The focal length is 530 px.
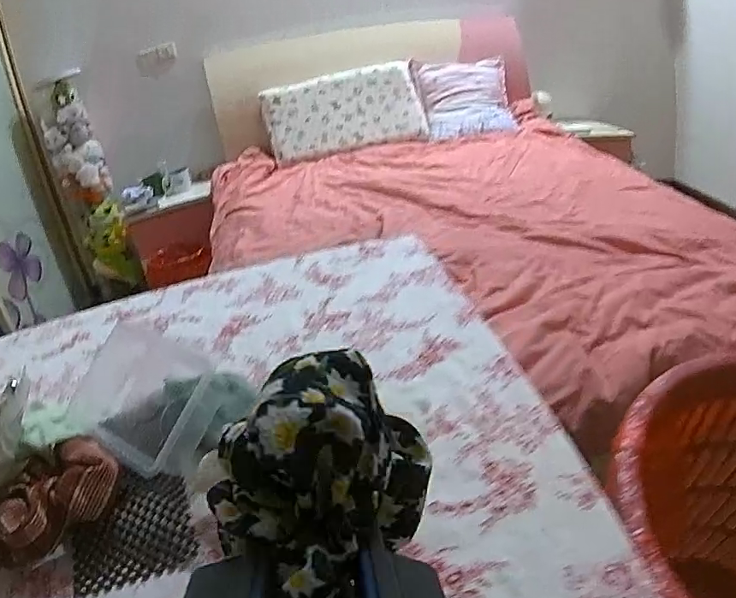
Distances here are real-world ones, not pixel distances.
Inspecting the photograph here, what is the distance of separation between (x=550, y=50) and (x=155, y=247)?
7.166 ft

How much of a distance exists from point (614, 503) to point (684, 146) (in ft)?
10.68

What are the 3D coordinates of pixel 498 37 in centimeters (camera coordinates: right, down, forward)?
(64.9, -129.5, 229.1)

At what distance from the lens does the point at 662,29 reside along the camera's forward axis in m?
2.45

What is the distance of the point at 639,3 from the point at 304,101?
80.40 inches

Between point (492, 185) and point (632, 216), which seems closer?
point (632, 216)

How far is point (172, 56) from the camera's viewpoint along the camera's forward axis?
2.13 meters

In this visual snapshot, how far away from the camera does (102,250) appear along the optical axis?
223.3cm

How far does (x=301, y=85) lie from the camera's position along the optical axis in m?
2.14

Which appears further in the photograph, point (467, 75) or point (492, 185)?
point (467, 75)

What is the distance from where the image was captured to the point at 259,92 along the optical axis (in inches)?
85.57

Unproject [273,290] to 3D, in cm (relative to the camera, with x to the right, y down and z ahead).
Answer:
(-8.8, -0.9, 49.1)

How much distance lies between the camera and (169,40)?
2.09 m

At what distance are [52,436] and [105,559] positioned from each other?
0.08 metres

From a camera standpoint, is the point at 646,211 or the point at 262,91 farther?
the point at 262,91

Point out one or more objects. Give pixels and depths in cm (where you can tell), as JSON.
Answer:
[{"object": "coral cover", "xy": [532, 239], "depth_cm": 120.1}, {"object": "brown checked cloth", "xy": [53, 506], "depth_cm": 22.4}, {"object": "dark mesh mat", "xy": [139, 538]}]

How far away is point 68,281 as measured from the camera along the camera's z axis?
224.3 cm

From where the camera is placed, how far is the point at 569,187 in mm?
1497
